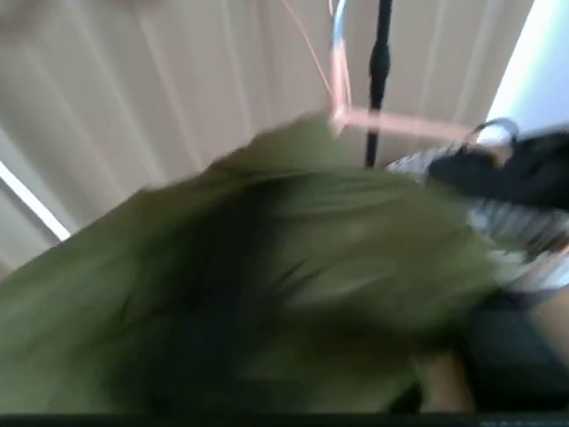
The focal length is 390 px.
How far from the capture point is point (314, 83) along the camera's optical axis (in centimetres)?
84.6

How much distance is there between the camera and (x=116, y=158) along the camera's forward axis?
0.695 m

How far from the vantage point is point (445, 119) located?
124.7 centimetres

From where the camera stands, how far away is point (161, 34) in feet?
2.010

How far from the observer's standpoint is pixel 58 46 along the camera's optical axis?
53.7cm

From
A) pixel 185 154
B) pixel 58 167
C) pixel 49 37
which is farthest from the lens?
pixel 185 154

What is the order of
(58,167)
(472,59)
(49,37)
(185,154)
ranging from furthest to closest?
(472,59), (185,154), (58,167), (49,37)

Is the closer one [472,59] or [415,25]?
[415,25]

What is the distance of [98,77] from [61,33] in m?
0.070

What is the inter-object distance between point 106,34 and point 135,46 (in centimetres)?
5.5

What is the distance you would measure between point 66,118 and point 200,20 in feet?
0.853

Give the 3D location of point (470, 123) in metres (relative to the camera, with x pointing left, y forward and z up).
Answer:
(-0.685, 1.382, 0.331)

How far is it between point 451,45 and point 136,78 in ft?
2.722

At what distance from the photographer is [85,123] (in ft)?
2.081

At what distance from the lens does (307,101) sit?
0.869 metres

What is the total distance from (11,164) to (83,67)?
0.175 m

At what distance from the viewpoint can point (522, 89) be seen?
1.290 m

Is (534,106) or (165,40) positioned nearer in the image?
(165,40)

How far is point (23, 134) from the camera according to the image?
1.858ft

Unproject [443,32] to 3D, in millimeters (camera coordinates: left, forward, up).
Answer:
(-412, 969, 468)

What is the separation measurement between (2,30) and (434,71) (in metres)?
0.957

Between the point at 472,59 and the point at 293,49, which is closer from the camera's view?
the point at 293,49

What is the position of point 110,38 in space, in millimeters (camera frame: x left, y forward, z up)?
(248, 563, 251)
